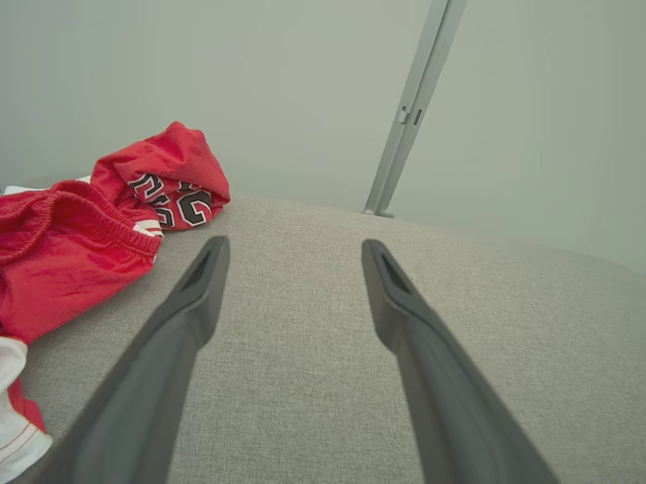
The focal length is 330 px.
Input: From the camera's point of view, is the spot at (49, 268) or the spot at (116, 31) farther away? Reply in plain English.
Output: Between the spot at (116, 31) and the spot at (49, 268), the more distant from the lens is the spot at (116, 31).
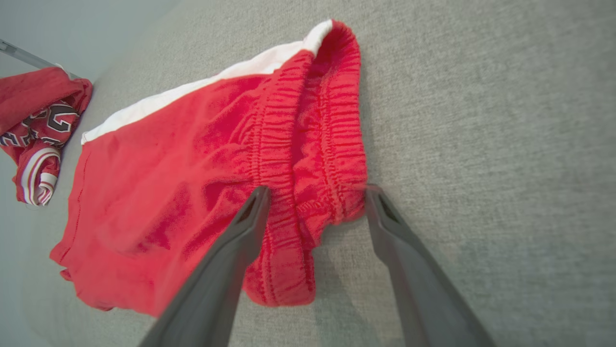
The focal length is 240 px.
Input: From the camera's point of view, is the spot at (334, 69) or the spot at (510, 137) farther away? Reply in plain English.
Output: Between the spot at (510, 137) and the spot at (334, 69), the more distant from the lens is the spot at (334, 69).
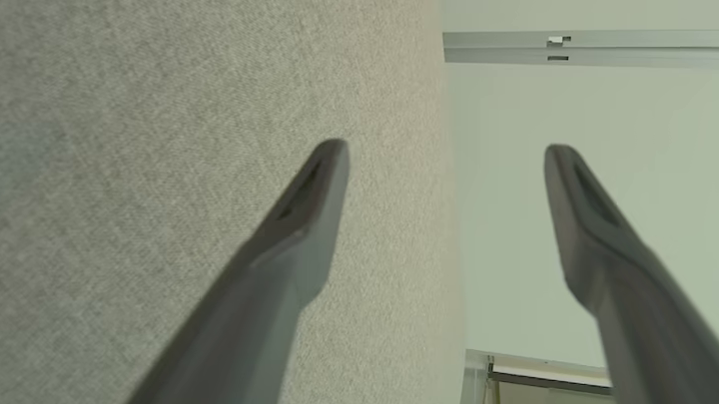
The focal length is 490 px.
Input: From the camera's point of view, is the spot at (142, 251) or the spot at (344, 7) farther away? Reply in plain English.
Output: Between the spot at (344, 7) and the spot at (142, 251), the more distant from the lens is the spot at (344, 7).
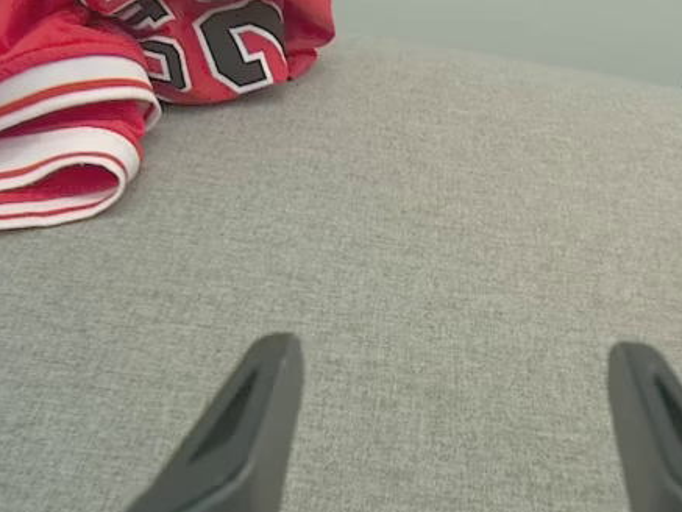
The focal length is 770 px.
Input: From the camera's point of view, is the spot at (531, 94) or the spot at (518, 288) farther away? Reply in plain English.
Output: Between the spot at (518, 288) and the spot at (531, 94), the more distant from the lens is the spot at (531, 94).
